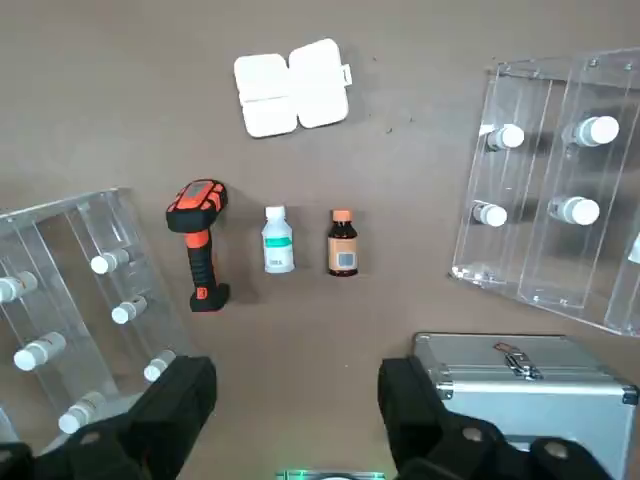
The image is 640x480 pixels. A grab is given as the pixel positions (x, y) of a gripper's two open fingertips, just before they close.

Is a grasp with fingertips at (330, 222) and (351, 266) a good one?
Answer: No

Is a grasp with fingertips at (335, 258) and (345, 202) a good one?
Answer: No

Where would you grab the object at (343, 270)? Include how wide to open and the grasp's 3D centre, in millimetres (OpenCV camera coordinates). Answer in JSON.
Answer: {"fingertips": [[322, 242], [362, 240]], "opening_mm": 63, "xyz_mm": [30, -4, 599]}

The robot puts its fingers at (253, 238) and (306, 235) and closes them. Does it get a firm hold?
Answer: Yes

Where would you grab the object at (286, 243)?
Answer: [[259, 237], [299, 236]]

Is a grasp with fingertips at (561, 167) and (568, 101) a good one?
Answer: No

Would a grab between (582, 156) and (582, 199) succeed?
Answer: No

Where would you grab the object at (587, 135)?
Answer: [[589, 155], [590, 110]]

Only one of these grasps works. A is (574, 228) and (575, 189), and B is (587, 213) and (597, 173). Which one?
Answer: A

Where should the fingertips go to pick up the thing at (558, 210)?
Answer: [[566, 229], [580, 189]]

